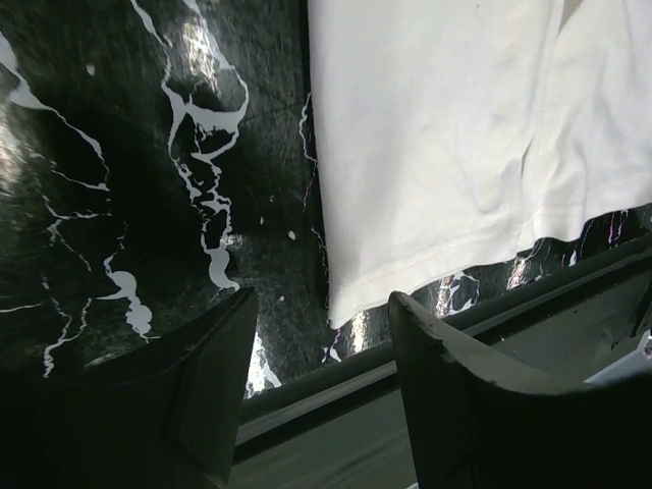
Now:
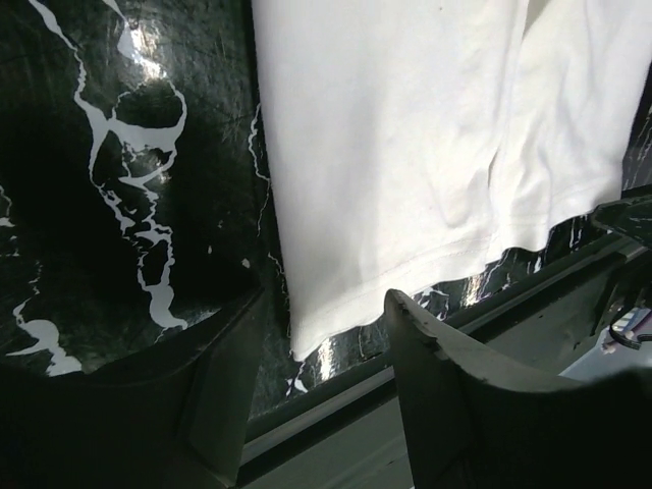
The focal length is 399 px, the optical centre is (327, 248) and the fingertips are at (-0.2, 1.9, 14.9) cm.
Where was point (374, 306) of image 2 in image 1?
[405, 283]
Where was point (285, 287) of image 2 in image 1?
[325, 260]
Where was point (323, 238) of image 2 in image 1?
[360, 217]
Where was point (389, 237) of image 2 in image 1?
[422, 219]
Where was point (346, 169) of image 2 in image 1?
[384, 153]
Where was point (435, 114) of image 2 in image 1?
[470, 104]
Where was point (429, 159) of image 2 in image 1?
[463, 147]
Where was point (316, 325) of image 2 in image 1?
[352, 297]
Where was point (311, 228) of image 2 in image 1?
[350, 207]
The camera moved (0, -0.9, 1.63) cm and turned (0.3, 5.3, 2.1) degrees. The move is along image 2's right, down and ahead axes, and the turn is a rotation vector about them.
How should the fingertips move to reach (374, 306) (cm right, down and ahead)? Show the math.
Same point in image 1: (405, 283)
Lens distortion: small
Without the rotation = (405, 283) rotated by (-0.3, -5.3, -2.1) degrees = (369, 282)
Parallax in y = 282 - 306 = -24 px
Pixels from centre = 282 - 248 = 34 px
Depth = (focal length * move down - pixels from centre * move ahead) / parallax = (399 * (-0.9) - 34 * 1.63) / (-24) = (-359.1 - 55.42) / (-24) = -414.52 / (-24) = 17.3 cm
Right of the camera = (x - centre x) * depth / focal length = (374 - 327) * 17.3 / 399 = 2.0 cm
Down from the camera = (y - centre y) * depth / focal length = (306 - 248) * 17.3 / 399 = 2.5 cm
From the fingertips = (right, down, depth) - fingertips = (2.0, 2.5, 17.3) - (-0.2, 1.9, 14.9) = (2.2, 0.6, 2.4) cm
Between the fingers? no
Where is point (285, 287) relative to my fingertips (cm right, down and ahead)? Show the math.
Same point in image 1: (325, 260)
Lens distortion: small
Without the rotation = (325, 260) rotated by (-0.3, -5.3, -2.1) degrees = (288, 263)
Parallax in y = 263 - 287 = -24 px
Pixels from centre = 263 - 248 = 15 px
Depth = (focal length * move down - pixels from centre * move ahead) / parallax = (399 * (-0.9) - 15 * 1.63) / (-24) = (-359.1 - 24.45) / (-24) = -383.55 / (-24) = 16.0 cm
Right of the camera = (x - centre x) * depth / focal length = (285 - 327) * 16.0 / 399 = -1.7 cm
Down from the camera = (y - centre y) * depth / focal length = (287 - 248) * 16.0 / 399 = 1.6 cm
From the fingertips = (right, down, depth) - fingertips = (-1.7, 1.6, 16.0) - (-0.2, 1.9, 14.9) = (-1.5, -0.3, 1.1) cm
Between the fingers? maybe
